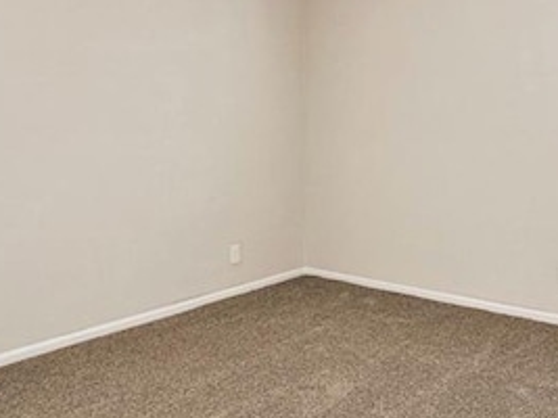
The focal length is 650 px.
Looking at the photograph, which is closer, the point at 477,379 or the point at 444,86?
the point at 477,379

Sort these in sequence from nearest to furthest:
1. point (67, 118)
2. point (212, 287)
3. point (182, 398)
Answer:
point (182, 398)
point (67, 118)
point (212, 287)

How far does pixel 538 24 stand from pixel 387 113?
1242 mm

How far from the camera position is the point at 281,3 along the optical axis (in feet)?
16.1

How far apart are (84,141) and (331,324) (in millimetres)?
1809

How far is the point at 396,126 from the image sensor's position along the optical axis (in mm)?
4595

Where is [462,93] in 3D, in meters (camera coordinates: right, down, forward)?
(1.23, -0.77, 4.20)

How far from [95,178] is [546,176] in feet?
8.83

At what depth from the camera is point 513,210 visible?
4.06 metres

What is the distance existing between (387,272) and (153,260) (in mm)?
1676

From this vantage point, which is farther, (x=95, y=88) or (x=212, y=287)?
(x=212, y=287)

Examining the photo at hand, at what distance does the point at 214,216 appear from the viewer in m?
4.60

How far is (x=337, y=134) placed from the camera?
4.97 metres

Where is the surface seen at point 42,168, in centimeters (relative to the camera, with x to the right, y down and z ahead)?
(-126, -23, 366)

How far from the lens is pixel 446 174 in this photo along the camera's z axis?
4365mm

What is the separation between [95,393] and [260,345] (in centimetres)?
93

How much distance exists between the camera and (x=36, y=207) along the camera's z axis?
366 centimetres

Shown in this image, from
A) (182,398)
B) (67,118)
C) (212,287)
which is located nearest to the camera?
(182,398)

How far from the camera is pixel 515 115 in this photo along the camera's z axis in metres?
3.97

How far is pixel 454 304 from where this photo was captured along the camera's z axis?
173 inches

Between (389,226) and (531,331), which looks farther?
(389,226)

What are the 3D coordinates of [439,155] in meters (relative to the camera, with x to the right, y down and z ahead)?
(1.11, -0.37, 4.38)

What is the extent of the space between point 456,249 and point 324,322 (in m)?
1.04
